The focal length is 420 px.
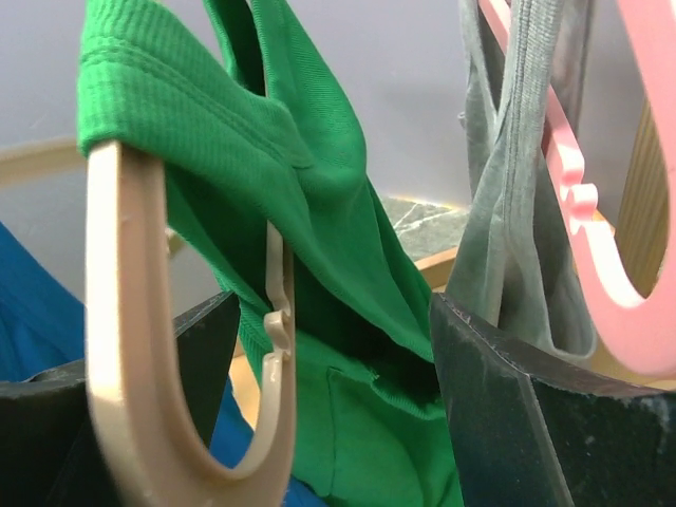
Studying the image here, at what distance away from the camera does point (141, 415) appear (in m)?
0.066

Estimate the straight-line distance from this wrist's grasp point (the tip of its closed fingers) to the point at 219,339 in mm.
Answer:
41

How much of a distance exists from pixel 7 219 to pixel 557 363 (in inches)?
18.62

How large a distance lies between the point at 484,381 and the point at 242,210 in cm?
8.3

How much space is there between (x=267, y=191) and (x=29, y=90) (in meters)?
0.397

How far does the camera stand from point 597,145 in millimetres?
444

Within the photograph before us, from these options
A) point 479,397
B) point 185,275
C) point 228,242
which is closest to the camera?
point 479,397

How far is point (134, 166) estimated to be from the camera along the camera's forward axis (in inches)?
2.97

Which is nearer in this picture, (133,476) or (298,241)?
(133,476)

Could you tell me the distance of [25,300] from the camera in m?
0.216

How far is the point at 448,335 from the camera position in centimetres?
12.0

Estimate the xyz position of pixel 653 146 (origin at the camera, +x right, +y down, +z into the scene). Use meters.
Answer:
(0.229, -0.078, 0.306)

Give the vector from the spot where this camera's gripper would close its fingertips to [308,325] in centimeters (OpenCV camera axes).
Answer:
(-1.1, 1.3, 2.7)

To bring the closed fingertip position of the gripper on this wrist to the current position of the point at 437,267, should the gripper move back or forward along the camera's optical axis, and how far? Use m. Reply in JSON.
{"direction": "forward", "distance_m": 0.383}

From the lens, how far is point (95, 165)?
0.072m

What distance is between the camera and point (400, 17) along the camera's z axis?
478mm

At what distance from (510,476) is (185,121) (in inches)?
3.77

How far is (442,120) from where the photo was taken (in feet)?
1.827

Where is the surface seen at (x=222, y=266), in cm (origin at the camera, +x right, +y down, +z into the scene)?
(-3.8, 0.5, 12.7)

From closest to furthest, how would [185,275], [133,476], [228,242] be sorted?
[133,476], [228,242], [185,275]

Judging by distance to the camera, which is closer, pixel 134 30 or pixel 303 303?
pixel 134 30

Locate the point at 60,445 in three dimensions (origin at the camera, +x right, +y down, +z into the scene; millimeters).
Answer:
(-41, 28, 60)

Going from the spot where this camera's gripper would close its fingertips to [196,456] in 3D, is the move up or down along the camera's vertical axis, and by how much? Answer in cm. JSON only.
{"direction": "down", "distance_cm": 2.0}

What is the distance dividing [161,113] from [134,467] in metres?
0.064

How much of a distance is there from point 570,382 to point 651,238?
0.374 m

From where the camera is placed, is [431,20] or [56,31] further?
[431,20]

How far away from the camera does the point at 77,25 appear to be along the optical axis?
397 mm
